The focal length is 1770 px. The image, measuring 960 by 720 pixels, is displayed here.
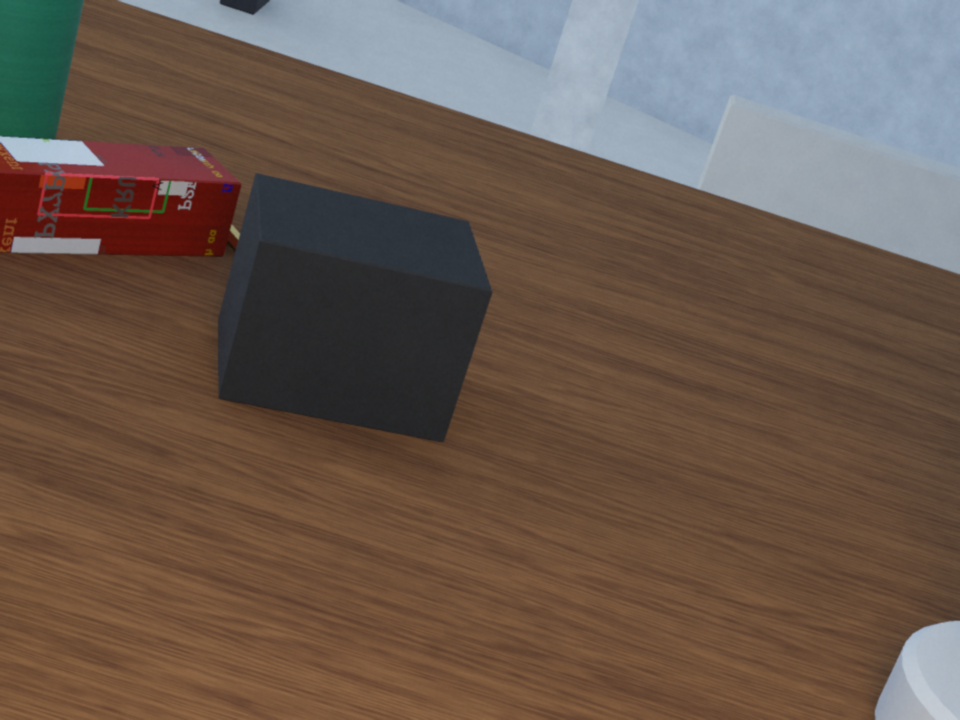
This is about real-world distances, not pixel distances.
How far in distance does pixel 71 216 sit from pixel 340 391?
0.169m

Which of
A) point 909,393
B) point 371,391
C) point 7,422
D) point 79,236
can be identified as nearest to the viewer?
point 7,422

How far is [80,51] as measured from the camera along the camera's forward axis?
1.108 meters

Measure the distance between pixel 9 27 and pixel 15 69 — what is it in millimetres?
22

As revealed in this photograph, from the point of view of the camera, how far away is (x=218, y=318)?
81.7cm

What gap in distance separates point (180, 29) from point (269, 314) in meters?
0.532

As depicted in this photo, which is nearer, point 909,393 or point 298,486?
point 298,486

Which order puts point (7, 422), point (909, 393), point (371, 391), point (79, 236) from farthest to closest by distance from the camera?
point (909, 393)
point (79, 236)
point (371, 391)
point (7, 422)

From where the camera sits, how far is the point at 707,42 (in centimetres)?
424.8

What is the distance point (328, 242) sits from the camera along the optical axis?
739 millimetres

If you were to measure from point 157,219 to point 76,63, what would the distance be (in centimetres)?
27.4

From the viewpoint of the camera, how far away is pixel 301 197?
0.776 meters

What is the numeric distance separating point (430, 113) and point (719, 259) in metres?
0.233

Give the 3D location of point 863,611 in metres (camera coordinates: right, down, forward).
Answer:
(0.163, 0.107, 0.750)

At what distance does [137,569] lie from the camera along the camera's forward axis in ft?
2.038

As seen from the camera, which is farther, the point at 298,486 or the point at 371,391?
the point at 371,391

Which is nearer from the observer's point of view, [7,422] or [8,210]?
[7,422]

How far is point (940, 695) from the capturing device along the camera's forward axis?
2.083 ft

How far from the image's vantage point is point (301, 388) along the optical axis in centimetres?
75.3

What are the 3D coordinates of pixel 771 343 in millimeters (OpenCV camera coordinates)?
(166, -9, 1004)

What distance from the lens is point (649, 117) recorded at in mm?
4349

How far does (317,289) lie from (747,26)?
3606 mm

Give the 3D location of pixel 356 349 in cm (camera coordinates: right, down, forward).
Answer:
(-5.2, -0.4, 74.9)
